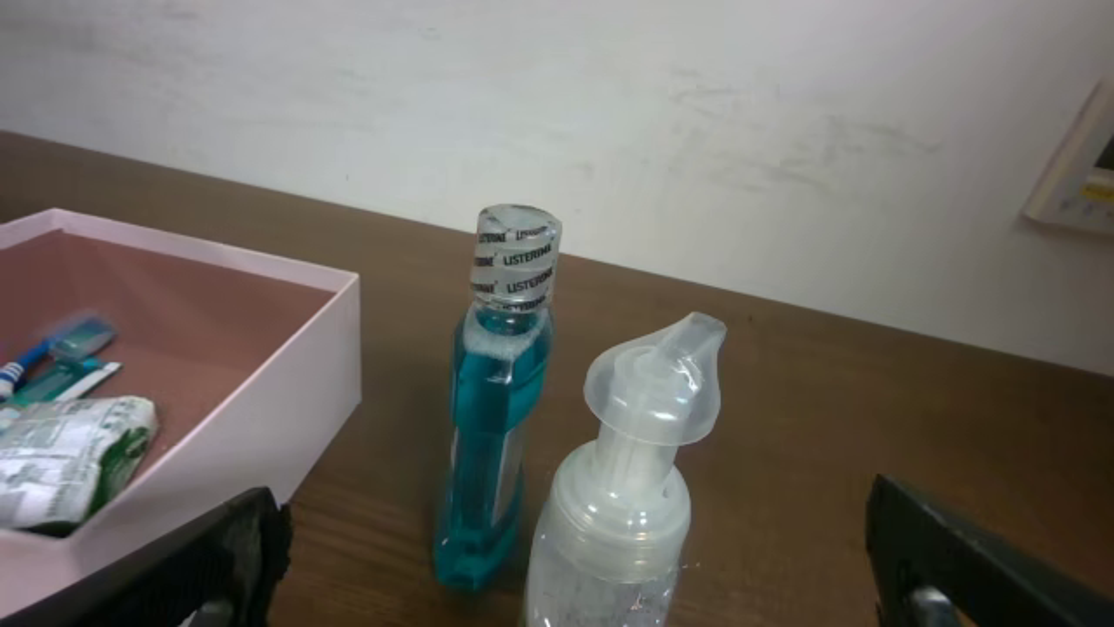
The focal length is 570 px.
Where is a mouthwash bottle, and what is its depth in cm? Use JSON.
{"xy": [505, 330], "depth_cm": 21.0}
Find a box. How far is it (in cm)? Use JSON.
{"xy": [234, 319], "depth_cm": 34.7}
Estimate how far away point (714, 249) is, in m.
0.610
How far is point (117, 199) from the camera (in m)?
0.574
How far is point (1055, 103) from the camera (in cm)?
49.4
